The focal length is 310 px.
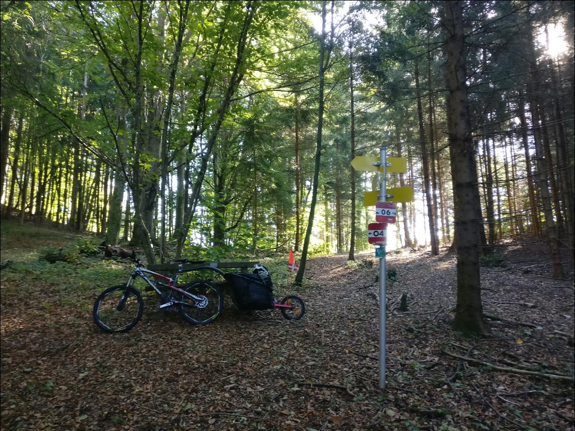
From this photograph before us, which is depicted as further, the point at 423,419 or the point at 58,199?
the point at 58,199

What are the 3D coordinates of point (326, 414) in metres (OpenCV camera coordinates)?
(0.40, 2.03, 3.19)

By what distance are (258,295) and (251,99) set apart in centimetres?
842

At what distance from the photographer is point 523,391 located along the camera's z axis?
3283 mm

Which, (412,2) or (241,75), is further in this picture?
(241,75)

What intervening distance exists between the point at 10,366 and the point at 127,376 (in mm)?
1754

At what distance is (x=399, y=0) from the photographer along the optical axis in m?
6.29

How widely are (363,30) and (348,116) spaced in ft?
19.3

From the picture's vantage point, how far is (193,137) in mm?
7043

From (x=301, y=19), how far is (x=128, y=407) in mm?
10597

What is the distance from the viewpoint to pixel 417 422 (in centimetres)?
299

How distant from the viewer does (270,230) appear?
19.0 metres

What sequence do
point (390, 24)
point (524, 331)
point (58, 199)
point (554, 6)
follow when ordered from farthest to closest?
1. point (58, 199)
2. point (390, 24)
3. point (524, 331)
4. point (554, 6)

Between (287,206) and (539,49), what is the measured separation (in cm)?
1216

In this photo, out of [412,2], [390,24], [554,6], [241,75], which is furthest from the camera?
[390,24]

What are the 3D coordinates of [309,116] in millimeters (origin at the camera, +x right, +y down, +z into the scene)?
(1036, -4619, 14695)

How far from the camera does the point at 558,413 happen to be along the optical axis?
2922 mm

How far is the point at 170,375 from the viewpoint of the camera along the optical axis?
405 cm

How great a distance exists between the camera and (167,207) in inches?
471

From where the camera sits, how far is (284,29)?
6.71 metres

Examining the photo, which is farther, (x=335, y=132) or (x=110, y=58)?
(x=335, y=132)

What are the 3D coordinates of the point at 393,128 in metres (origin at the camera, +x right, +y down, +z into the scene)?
(5.59, -4.61, 16.62)

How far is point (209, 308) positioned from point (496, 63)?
766cm
